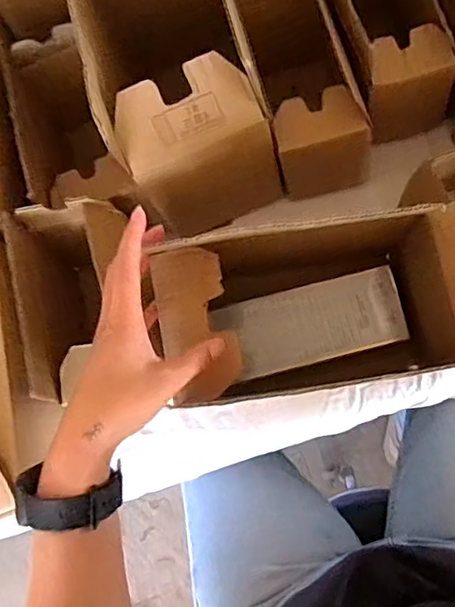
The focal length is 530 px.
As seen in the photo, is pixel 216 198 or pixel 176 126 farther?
pixel 216 198

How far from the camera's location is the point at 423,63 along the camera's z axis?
50.5cm

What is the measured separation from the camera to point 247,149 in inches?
19.66

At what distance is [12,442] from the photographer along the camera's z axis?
1.424ft

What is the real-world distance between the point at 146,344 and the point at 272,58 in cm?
48.1

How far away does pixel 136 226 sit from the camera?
0.372 m

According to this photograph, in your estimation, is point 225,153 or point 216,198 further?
point 216,198

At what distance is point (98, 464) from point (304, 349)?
9.85 inches

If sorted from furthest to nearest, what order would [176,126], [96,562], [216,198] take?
[216,198] → [176,126] → [96,562]

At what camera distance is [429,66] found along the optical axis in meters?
0.504

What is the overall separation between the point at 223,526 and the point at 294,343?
252 mm

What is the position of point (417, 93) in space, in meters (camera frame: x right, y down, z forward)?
(0.194, -0.212, 0.528)

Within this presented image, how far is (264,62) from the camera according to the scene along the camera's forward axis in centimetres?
68.9

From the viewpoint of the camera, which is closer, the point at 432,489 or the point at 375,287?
the point at 375,287

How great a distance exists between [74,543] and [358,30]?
0.480m

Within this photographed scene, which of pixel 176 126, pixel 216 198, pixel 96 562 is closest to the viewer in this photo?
pixel 96 562

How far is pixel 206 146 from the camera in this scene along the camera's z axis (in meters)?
0.481

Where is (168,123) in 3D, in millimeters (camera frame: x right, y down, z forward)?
(-47, -151, 463)

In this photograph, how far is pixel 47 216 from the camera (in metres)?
0.488

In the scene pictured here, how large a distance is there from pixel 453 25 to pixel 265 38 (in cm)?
23.9

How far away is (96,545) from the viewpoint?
0.341 metres

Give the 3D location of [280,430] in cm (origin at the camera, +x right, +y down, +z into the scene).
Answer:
(5.9, 13.8, 57.3)

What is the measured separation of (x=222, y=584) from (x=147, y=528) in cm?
59.3
